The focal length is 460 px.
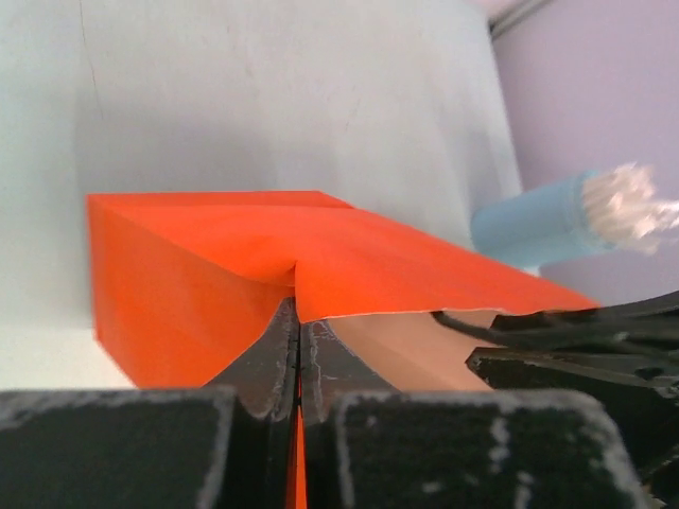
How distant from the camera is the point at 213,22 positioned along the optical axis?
0.49 metres

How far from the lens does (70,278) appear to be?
1.133 feet

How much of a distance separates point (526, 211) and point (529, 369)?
1.418ft

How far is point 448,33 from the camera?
772 mm

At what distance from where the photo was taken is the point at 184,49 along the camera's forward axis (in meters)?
0.46

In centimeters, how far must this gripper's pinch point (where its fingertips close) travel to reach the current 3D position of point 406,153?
51.8

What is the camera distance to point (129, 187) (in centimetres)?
39.0

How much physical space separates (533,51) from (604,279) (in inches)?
16.85

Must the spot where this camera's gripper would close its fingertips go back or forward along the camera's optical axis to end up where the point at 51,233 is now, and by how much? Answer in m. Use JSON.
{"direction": "forward", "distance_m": 0.195}

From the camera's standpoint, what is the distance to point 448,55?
0.76 meters

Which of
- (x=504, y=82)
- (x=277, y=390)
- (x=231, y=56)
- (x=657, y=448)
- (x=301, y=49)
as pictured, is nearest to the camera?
(x=277, y=390)

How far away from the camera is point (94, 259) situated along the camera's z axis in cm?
34.6

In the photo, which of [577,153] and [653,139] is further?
[577,153]

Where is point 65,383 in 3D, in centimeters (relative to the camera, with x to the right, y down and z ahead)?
(-20.7, 9.7, 32.7)

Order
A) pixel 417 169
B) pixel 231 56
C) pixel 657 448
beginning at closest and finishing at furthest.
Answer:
pixel 657 448 < pixel 231 56 < pixel 417 169

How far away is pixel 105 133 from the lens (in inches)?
15.30

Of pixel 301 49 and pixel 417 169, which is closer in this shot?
pixel 301 49

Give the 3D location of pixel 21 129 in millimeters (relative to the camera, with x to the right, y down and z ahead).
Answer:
(-257, -101, 347)

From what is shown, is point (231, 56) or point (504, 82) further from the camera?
point (504, 82)

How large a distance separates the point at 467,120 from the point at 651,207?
0.31 meters

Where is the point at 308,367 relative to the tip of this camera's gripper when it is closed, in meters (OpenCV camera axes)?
(0.006, 0.004, -0.058)

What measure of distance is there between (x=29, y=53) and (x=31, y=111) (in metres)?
0.05

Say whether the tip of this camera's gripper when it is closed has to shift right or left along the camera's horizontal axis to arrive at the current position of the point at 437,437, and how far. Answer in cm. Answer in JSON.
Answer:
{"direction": "right", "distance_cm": 2.0}

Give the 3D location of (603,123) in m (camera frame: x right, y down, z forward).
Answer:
(0.422, -0.211, 0.762)

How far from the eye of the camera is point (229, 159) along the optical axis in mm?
460

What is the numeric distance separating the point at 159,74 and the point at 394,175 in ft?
1.01

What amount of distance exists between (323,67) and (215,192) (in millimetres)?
241
